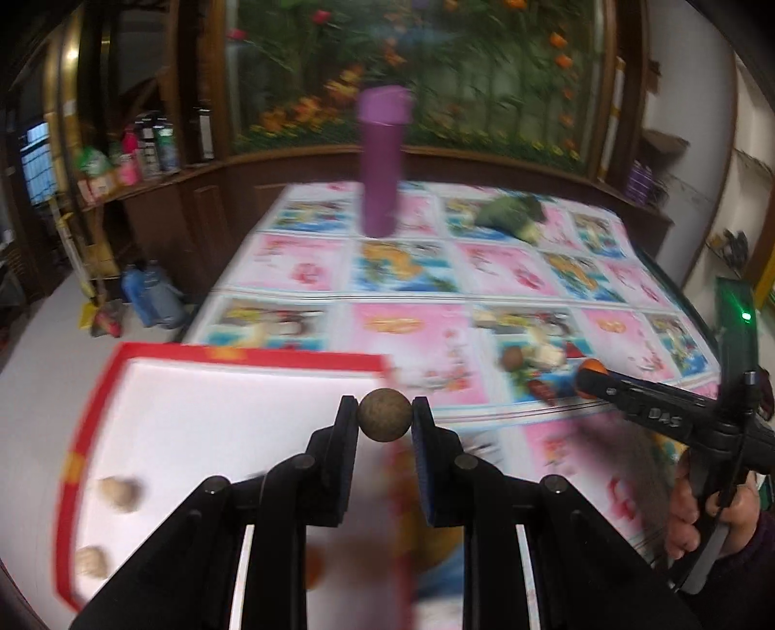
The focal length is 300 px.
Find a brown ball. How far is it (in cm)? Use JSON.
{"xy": [385, 415], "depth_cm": 11.1}
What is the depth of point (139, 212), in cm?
103.9
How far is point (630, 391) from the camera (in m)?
0.138
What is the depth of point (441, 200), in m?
0.522
